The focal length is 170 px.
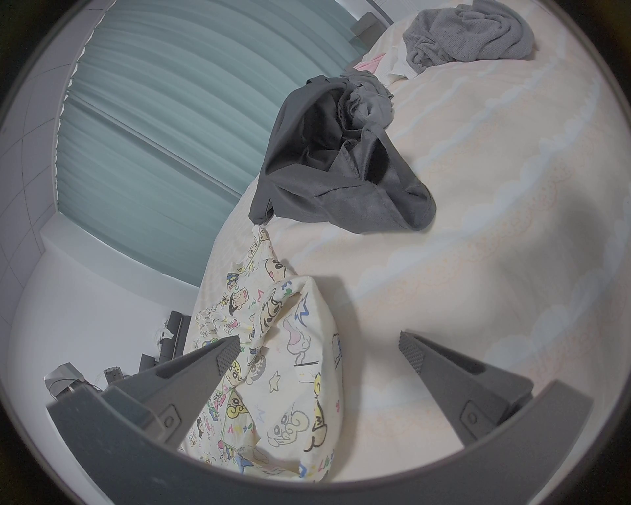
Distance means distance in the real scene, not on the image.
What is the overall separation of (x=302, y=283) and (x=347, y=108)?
9.02 inches

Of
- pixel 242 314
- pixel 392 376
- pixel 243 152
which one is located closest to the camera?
pixel 392 376

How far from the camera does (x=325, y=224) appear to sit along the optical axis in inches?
7.84

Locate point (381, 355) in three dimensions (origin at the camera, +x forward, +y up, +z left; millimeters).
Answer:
(94, -66, -42)

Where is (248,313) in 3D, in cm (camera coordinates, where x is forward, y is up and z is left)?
(24.1, -9.3, 10.1)

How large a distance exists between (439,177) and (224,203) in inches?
64.92

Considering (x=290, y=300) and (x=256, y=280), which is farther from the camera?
(x=256, y=280)

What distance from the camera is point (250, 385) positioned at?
0.555 feet

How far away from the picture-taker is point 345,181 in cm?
11.9

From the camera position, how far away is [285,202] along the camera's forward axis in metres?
0.219

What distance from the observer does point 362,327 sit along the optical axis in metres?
0.112

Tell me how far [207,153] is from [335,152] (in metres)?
1.421

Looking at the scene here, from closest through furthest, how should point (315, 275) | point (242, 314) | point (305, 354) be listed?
1. point (305, 354)
2. point (315, 275)
3. point (242, 314)

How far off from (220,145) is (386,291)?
1.505 m

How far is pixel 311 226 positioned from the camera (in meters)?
0.221

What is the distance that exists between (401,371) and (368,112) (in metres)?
0.281

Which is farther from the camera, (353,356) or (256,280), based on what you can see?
(256,280)

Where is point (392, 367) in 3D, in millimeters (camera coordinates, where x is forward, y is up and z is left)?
(85, -70, -47)

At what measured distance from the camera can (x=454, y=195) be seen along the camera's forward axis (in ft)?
0.322

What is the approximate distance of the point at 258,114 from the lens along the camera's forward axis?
3.223 feet

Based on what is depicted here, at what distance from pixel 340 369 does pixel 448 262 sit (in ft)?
0.328

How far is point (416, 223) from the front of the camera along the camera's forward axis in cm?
10.3

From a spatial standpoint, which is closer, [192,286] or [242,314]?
[242,314]
